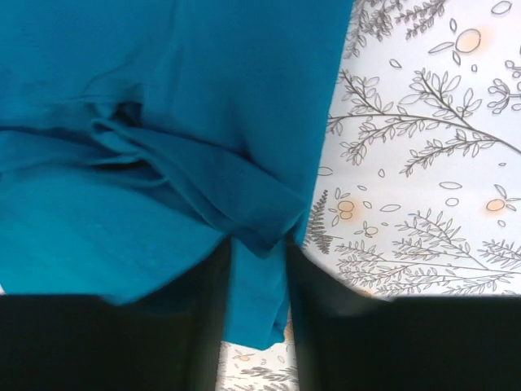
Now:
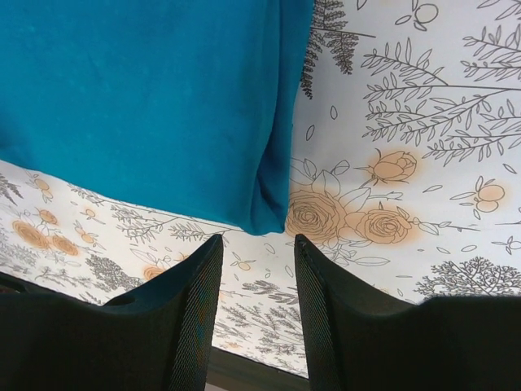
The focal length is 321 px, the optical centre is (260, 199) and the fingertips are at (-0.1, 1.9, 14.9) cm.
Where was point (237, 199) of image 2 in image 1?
[263, 337]
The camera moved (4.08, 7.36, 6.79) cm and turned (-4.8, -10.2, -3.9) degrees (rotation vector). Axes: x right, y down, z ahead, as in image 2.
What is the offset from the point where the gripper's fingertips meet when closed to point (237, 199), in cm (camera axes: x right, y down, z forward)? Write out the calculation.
In image 1: (263, 337)
Lens distortion: small
Corrected for the turn = (263, 337) rotated by (4.8, 10.2, 3.9) degrees = (311, 310)
Parallax in y = 310 - 199 = 111 px
Pixels from centre = 310 - 199 = 111 px
Depth = (focal length * move down - pixels from centre * move ahead) / parallax = (321 * 7.36 - 111 * 6.79) / 111 = (2362.56 - 753.69) / 111 = 1608.87 / 111 = 14.5 cm
Right of the camera = (x - centre x) * depth / focal length = (237 - 260) * 14.5 / 321 = -1.0 cm
Down from the camera = (y - centre y) * depth / focal length = (199 - 199) * 14.5 / 321 = 0.0 cm
From the fingertips = (right, down, depth) - fingertips = (-1.0, 0.0, 14.5) - (-0.1, 1.9, 14.9) = (-0.9, -1.9, -0.4) cm
Would the fingertips close on that exact spot? maybe
